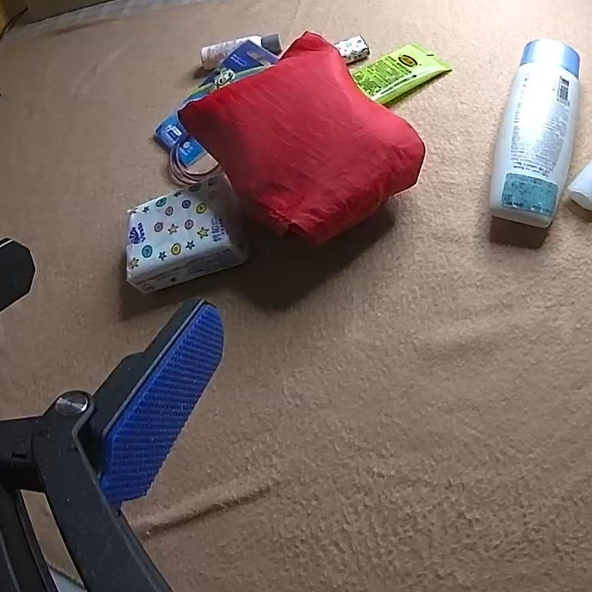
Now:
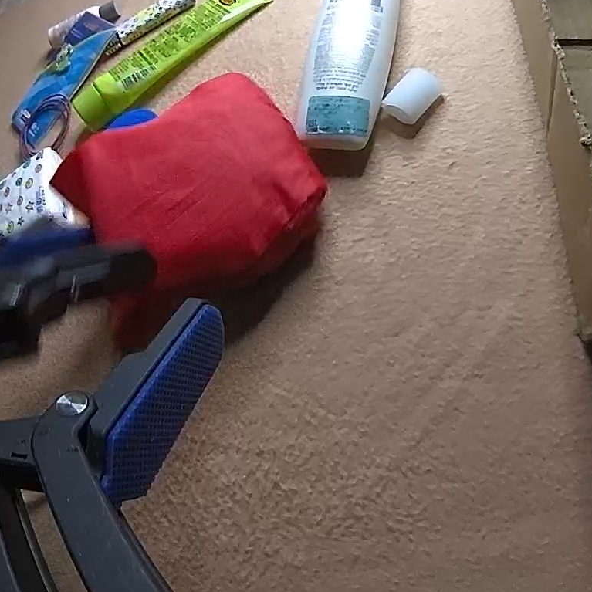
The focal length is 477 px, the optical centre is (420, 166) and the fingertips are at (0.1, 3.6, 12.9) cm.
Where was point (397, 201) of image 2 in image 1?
[582, 275]
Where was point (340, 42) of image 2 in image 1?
[532, 126]
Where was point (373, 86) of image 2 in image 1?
[560, 173]
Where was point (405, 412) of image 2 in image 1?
[582, 452]
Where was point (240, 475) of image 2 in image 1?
[426, 506]
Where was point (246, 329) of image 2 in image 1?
[444, 376]
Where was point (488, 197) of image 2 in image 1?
out of view
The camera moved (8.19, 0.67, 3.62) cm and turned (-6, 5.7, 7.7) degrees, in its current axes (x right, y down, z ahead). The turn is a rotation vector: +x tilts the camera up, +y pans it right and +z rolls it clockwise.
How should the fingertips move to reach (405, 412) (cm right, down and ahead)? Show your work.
Match in image 1: (582, 452)
Lens distortion: too large to triangulate
Estimated depth ≈ 17.8 cm
Right of the camera ≈ -0.6 cm
Down from the camera ≈ 10.2 cm
Offset = (right, down, depth) − fingertips = (-0.6, 10.2, 17.8) − (0.1, 3.6, 12.9) = (-0.7, 6.6, 4.9) cm
Would the fingertips close on that exact spot? no
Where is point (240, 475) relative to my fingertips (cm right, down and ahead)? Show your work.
Match in image 1: (426, 506)
Lens distortion: too large to triangulate
Estimated depth ≈ 16.5 cm
Right of the camera ≈ -7.8 cm
Down from the camera ≈ 13.5 cm
Offset = (right, down, depth) − fingertips = (-7.8, 13.5, 16.5) − (0.1, 3.6, 12.9) = (-7.9, 9.9, 3.6) cm
Would the fingertips close on that exact spot? no
